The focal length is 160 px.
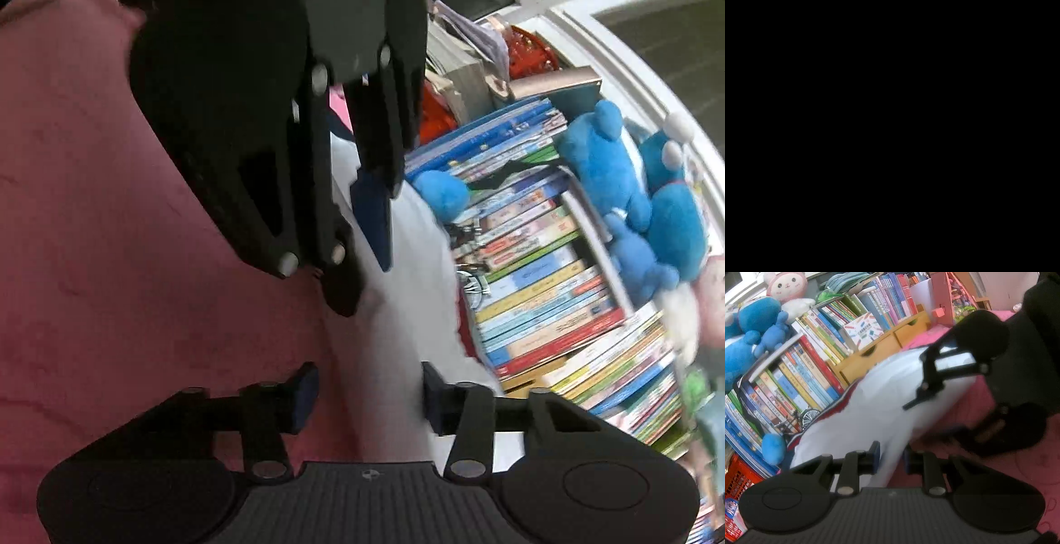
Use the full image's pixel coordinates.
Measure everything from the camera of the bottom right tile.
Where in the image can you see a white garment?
(876, 406)

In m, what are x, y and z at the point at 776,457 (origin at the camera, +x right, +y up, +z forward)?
(-0.269, -0.117, 0.275)

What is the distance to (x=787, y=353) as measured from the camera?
0.339 m

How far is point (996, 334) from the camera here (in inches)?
2.47

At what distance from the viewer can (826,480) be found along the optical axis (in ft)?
0.241

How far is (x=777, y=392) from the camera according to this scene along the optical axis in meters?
0.340

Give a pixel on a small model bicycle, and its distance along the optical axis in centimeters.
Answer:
(804, 416), 37.9 centimeters

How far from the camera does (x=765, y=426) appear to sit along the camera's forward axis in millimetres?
310

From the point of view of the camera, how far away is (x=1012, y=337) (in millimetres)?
55

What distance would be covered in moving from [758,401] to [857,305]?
1.376ft

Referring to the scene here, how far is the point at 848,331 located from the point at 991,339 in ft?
1.396

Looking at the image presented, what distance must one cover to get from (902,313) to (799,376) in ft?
1.297

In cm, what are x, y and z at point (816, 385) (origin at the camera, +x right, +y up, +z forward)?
(-21.2, 6.0, 40.0)

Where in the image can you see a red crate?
[735, 479]

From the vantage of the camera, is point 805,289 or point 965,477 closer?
point 965,477

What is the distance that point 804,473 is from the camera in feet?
0.241

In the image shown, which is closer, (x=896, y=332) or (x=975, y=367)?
(x=975, y=367)

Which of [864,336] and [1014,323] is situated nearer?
[1014,323]

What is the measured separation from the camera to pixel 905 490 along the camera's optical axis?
0.201 feet

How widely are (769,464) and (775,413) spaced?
13.8 centimetres
